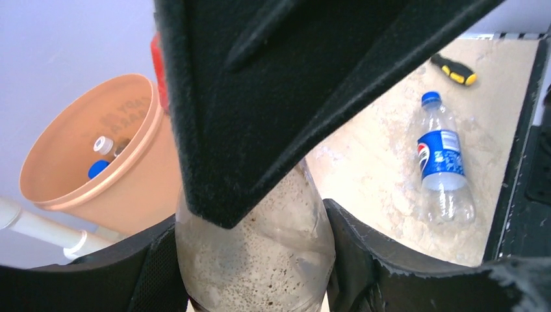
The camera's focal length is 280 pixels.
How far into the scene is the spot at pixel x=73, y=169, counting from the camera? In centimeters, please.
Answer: 46.5
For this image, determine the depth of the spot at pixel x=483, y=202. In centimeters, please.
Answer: 39.5
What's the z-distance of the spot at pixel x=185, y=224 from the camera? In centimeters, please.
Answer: 9.7
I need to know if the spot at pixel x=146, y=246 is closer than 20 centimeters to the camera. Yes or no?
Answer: yes
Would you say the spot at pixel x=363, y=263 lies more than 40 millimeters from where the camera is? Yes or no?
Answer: yes
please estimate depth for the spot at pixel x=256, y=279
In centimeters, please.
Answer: 9.3
